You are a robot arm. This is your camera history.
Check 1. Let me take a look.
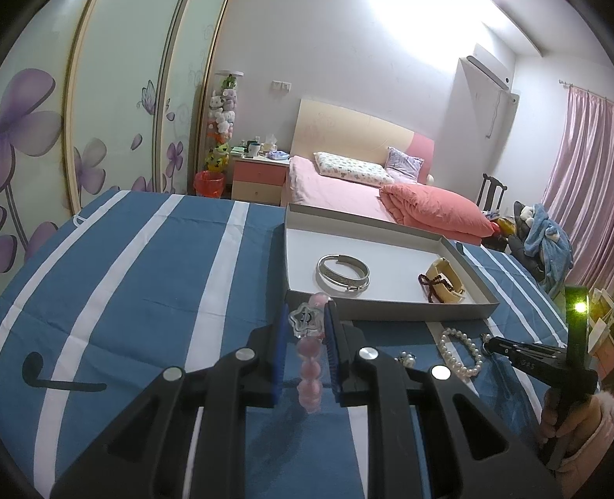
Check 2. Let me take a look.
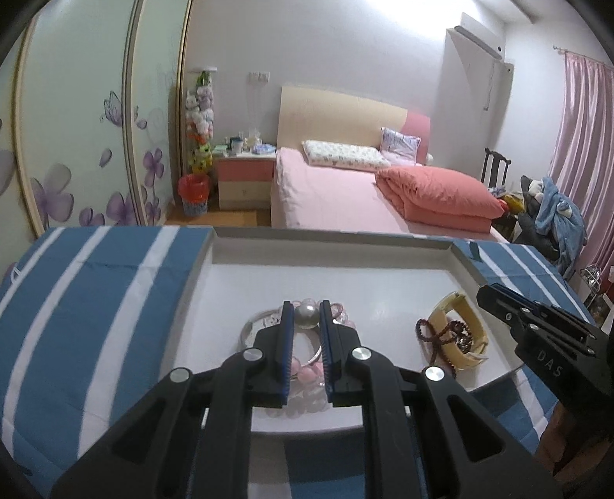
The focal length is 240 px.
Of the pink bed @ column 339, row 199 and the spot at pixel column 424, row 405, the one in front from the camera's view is the spot at pixel column 424, row 405.
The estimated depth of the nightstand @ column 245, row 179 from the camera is 176cm.
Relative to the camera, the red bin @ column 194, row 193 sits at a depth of 163cm.
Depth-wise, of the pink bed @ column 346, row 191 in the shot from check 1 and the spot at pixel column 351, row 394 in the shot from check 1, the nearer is the spot at pixel column 351, row 394 in the shot from check 1.
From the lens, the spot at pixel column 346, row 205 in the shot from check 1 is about 140cm away.
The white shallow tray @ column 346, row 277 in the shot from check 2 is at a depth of 27cm.
